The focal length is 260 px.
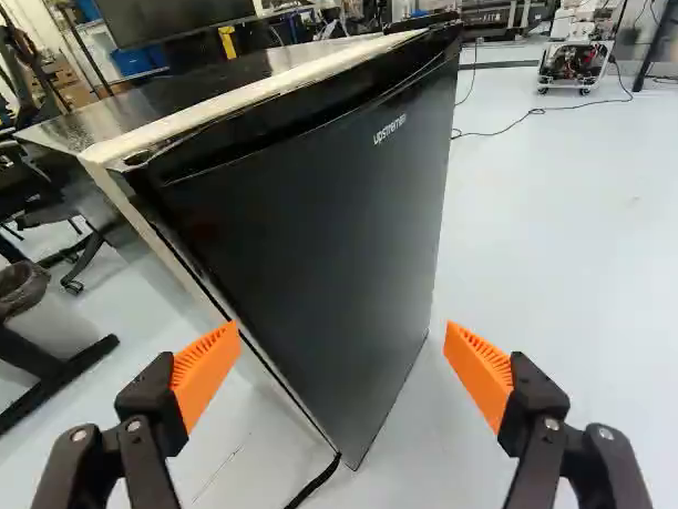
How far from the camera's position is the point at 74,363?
37.75 inches

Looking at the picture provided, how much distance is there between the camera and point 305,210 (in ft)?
0.730

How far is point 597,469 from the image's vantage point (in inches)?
3.37

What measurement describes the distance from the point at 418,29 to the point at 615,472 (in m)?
0.479

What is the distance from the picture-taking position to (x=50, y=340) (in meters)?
0.929

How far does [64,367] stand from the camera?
3.076 feet

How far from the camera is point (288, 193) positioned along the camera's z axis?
20.3 centimetres

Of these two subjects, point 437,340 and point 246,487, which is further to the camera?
point 437,340

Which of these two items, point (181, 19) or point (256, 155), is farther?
point (181, 19)

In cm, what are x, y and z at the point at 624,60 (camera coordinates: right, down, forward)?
(285.2, -194.4, 254.3)

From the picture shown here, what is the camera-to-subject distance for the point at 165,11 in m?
2.755

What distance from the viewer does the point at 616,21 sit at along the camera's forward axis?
82.96 inches

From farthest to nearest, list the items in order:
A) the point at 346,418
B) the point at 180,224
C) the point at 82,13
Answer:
the point at 82,13 → the point at 346,418 → the point at 180,224

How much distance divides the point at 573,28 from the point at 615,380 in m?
3.032

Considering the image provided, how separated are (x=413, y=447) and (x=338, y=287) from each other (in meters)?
0.605

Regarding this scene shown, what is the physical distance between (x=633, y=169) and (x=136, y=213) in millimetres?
2190

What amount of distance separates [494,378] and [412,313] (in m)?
0.510

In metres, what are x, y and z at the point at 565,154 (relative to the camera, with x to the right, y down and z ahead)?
(1.397, -0.615, 1.616)

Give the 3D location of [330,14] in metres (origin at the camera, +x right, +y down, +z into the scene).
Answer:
(-0.146, -4.282, 4.889)

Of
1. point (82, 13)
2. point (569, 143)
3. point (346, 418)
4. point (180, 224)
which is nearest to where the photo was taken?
point (180, 224)

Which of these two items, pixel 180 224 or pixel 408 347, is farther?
pixel 408 347

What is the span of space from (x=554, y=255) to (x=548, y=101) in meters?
2.107

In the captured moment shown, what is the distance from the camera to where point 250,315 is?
0.211 m
